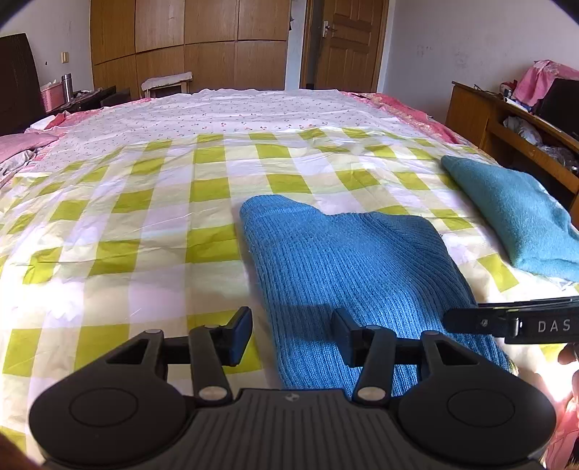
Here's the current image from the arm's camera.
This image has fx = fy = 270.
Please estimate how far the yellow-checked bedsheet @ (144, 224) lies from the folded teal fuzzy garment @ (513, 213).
My estimate is 49.1 cm.
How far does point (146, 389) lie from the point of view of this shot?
That's 5.5 cm.
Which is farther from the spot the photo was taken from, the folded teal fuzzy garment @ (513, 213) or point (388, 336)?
Looks like the folded teal fuzzy garment @ (513, 213).
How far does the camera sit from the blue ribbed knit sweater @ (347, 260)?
About 20.5 cm from the camera.
